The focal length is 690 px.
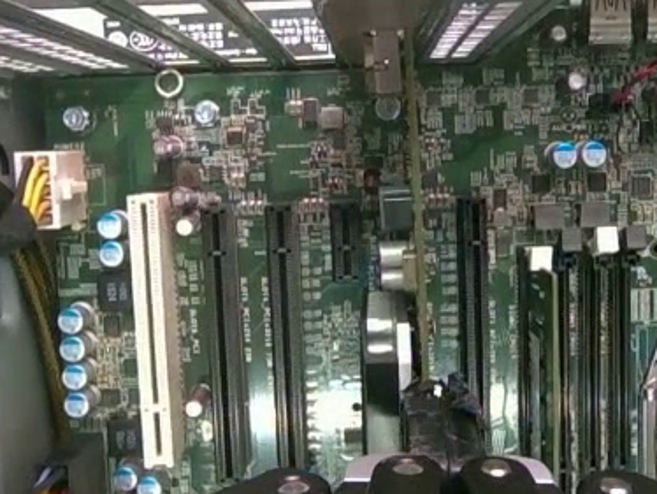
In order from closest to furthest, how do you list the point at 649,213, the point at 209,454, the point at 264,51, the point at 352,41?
the point at 352,41 → the point at 264,51 → the point at 649,213 → the point at 209,454

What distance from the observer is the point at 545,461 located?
0.230 metres

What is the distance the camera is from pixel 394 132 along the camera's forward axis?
22.2 centimetres

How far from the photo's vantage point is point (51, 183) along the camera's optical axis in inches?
8.18

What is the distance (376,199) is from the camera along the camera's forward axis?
0.224 metres

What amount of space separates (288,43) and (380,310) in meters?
0.083

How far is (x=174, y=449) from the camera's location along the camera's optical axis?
9.00 inches

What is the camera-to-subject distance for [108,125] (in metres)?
0.228

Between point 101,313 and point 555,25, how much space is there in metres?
0.173

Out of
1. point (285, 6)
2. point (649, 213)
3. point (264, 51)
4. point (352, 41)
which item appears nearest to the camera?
point (285, 6)

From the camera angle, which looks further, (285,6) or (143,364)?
(143,364)

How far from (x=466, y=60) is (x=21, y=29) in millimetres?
125

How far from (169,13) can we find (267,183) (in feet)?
0.283

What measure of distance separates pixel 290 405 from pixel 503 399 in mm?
71

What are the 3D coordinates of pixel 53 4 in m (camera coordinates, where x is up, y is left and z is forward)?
(0.046, 0.052, 0.135)

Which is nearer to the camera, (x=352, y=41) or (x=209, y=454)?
(x=352, y=41)

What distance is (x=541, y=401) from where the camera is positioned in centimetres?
22.8

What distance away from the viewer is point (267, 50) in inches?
7.55

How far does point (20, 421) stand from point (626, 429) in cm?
19.4

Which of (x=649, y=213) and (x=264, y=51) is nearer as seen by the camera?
(x=264, y=51)

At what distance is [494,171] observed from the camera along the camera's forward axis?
221 millimetres

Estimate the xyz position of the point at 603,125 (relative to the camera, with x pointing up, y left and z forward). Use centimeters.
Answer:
(4.0, -9.0, 21.6)

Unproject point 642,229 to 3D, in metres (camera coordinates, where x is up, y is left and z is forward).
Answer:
(0.005, -0.096, 0.203)
